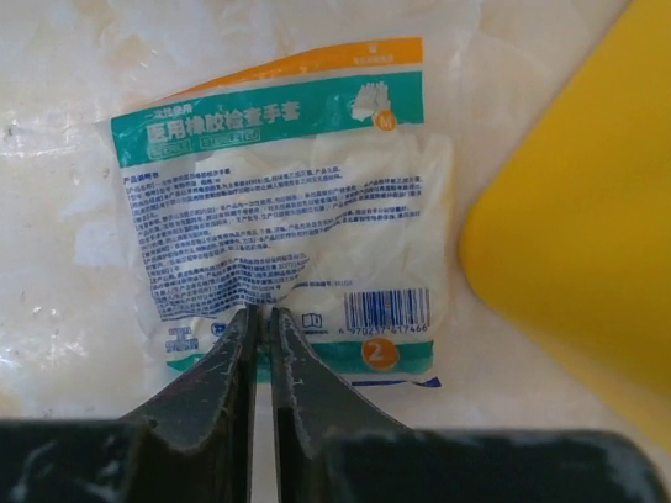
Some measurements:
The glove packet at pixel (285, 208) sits 14cm from the camera.
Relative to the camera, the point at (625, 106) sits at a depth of 13cm.
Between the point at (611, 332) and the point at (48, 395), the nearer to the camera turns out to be the point at (611, 332).
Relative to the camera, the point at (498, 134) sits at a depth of 16cm.
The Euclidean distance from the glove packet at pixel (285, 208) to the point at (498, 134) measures 7cm.
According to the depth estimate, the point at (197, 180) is 14cm from the camera.
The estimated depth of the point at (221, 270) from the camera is 14cm.
